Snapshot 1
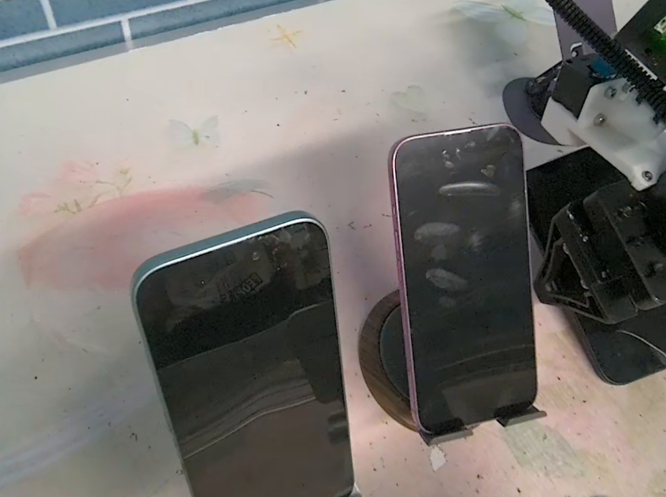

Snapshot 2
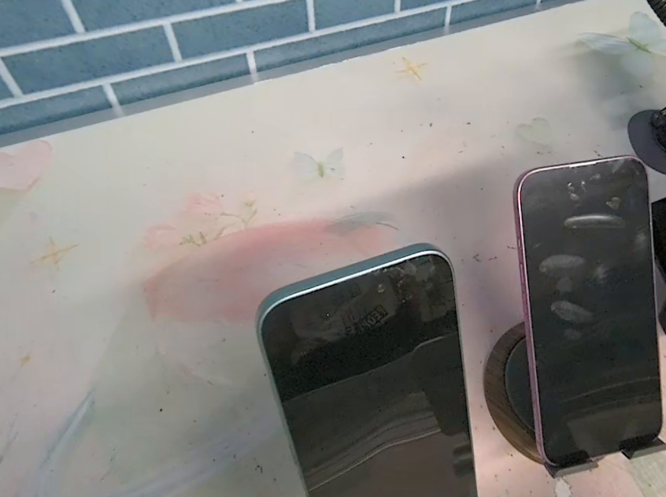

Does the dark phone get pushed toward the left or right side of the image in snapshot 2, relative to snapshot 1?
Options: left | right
right
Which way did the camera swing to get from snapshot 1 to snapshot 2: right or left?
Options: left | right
left
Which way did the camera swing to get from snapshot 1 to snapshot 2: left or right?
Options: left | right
left
